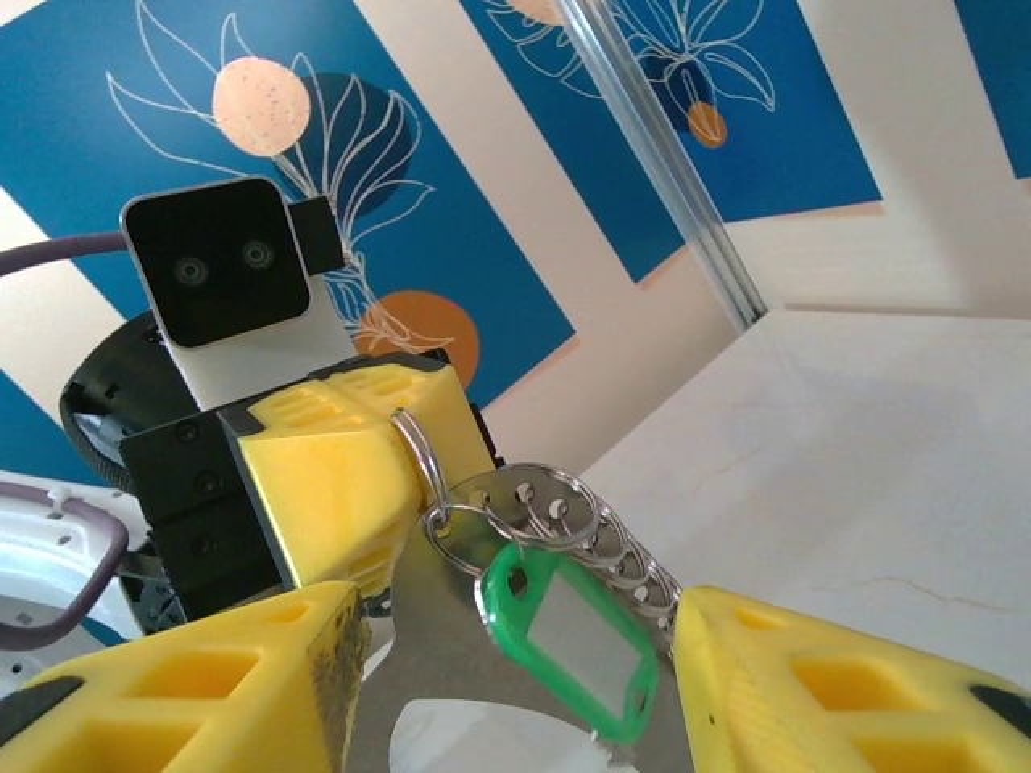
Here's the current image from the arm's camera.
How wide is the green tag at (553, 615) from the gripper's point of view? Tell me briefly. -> The green tag at (553, 615) is roughly 1.8 cm across.
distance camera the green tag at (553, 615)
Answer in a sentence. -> The image puts the green tag at (553, 615) at a depth of 10.2 cm.
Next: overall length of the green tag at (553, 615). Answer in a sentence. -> The length of the green tag at (553, 615) is about 3.5 cm.
